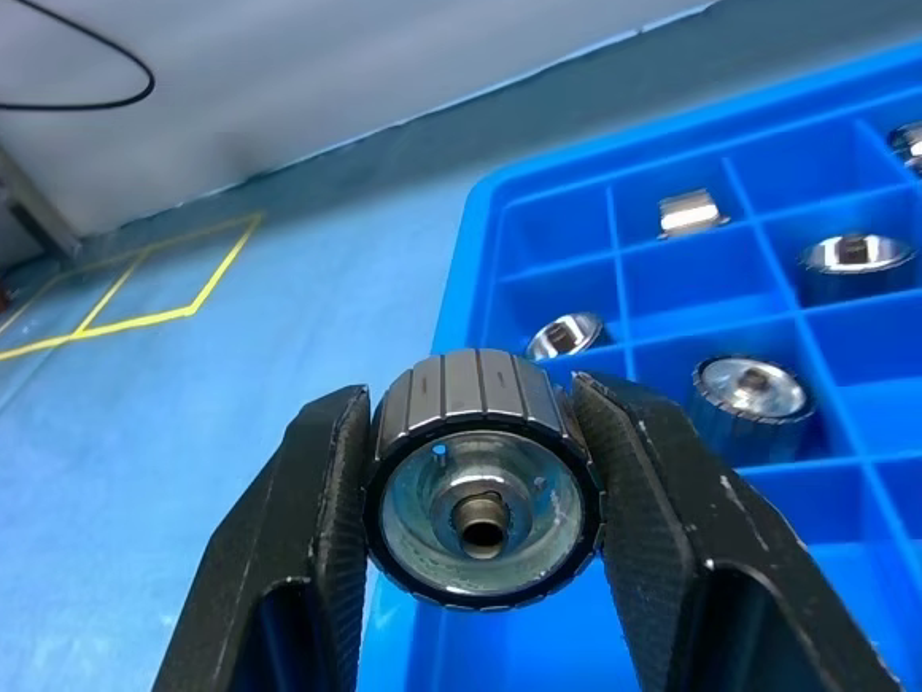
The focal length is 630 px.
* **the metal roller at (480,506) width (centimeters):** 3
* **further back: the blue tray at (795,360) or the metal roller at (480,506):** blue tray
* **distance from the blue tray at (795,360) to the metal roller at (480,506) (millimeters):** 164
